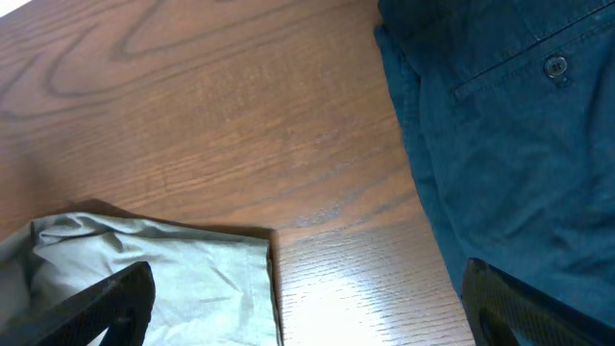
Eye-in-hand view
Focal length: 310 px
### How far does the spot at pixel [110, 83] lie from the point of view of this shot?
0.343 m

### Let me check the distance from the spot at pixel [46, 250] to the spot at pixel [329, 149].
0.361 m

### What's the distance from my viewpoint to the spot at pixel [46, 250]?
0.369 m

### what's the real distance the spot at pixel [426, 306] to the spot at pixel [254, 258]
0.162 m

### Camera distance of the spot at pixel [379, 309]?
0.278 m

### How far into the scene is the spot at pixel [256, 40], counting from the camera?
0.298 m

